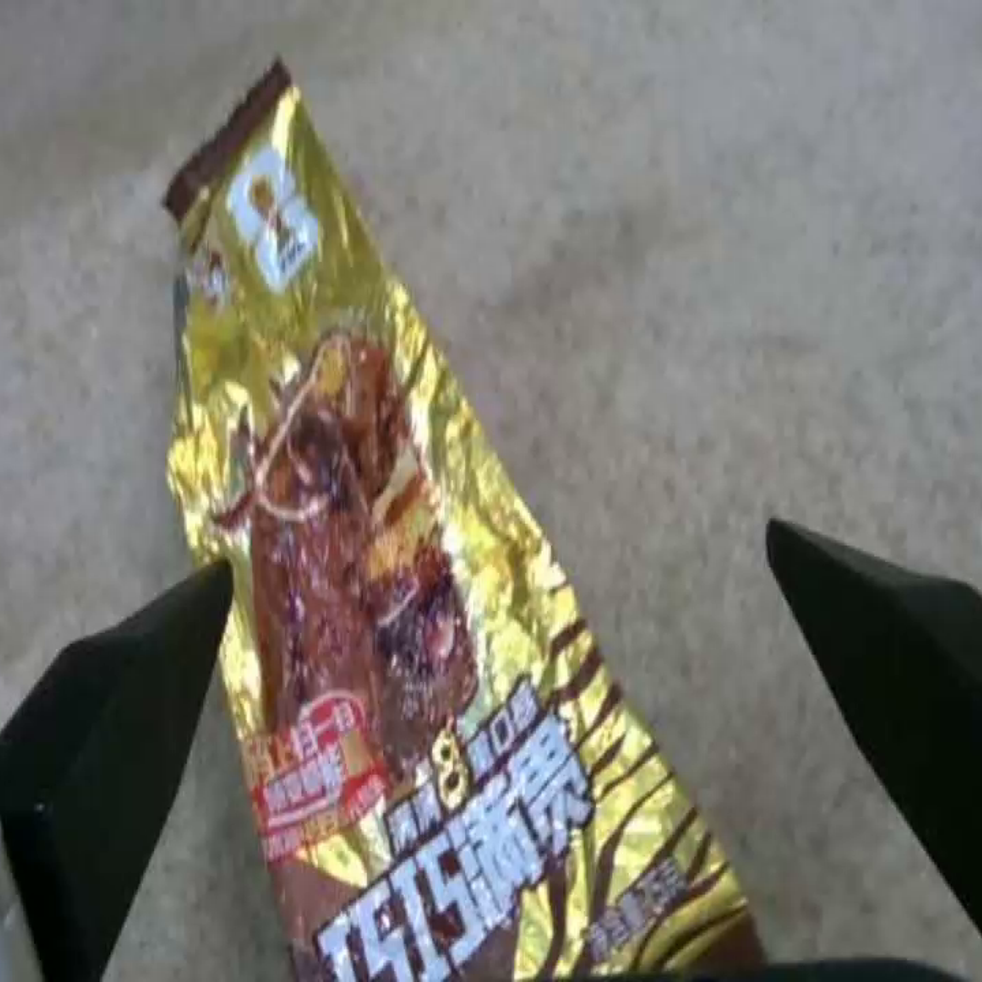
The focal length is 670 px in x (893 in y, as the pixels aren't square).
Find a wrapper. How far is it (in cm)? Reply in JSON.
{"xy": [353, 517], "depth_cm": 15.4}
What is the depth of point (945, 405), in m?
0.186
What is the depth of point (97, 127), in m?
0.240
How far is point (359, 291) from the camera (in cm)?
18.0
